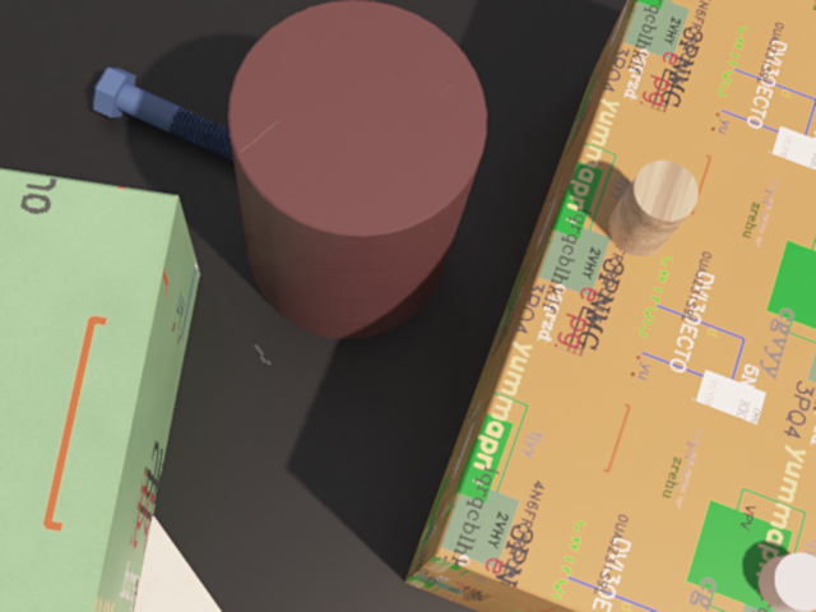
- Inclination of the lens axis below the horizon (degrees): 73°
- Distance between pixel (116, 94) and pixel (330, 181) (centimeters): 10.8 centimetres
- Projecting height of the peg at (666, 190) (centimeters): 2.1 centimetres
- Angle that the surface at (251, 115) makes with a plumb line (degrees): 90°
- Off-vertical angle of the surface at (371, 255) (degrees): 0°
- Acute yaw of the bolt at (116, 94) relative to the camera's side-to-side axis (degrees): 24°
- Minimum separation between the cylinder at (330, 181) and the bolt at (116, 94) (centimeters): 0.7 centimetres
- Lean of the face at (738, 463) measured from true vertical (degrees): 90°
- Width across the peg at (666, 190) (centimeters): 1.3 centimetres
